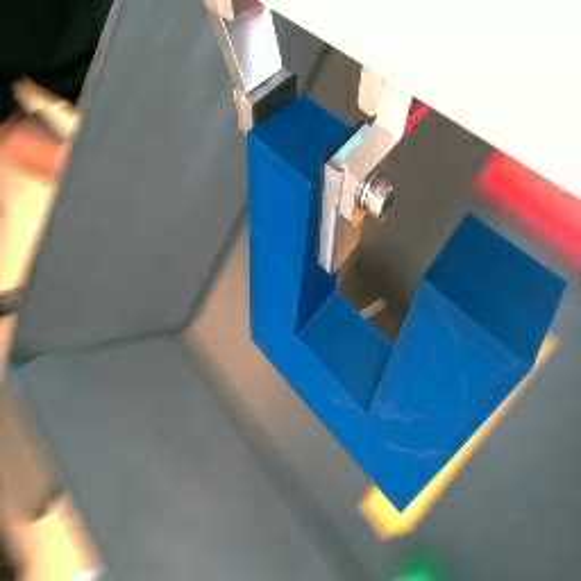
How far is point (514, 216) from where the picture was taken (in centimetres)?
35.4

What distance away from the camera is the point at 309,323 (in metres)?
0.168

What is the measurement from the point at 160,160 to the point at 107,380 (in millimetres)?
245

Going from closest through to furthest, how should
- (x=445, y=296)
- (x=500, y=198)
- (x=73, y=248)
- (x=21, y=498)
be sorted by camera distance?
(x=445, y=296) < (x=500, y=198) < (x=73, y=248) < (x=21, y=498)

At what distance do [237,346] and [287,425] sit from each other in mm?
107

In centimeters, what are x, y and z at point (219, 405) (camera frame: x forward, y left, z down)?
(49.4, 9.1, 12.1)

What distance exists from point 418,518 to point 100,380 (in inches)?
16.86

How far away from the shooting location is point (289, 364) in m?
0.177

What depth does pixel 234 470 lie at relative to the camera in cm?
45.9

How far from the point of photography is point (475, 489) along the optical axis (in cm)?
37.0

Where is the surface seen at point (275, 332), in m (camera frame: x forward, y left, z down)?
(0.171, 0.004, 0.015)

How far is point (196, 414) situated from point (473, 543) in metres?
0.348

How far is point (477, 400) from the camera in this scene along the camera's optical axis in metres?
0.106

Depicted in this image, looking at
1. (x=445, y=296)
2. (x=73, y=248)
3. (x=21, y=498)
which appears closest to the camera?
(x=445, y=296)

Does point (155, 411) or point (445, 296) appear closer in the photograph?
point (445, 296)

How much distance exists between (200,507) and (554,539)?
14.89 inches

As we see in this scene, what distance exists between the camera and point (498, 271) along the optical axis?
4.21 inches

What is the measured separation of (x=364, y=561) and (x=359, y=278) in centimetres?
25.5

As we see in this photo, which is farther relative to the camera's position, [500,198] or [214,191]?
[214,191]

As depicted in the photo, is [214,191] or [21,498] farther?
[21,498]

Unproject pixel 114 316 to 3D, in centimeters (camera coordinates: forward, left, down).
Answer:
(49.4, 23.8, 2.8)

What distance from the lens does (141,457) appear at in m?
0.453

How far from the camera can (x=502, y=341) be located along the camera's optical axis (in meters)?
0.095
